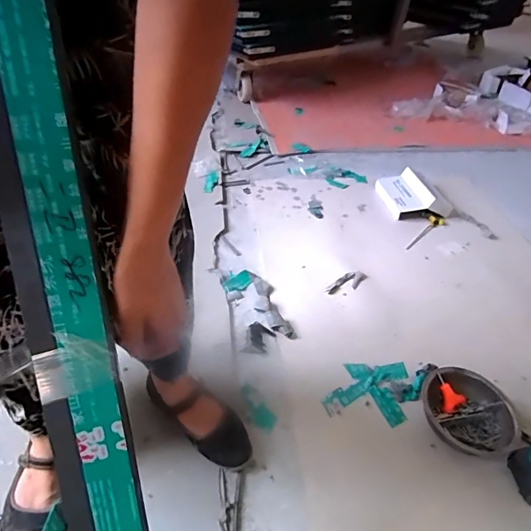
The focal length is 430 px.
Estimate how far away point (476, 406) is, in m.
0.80
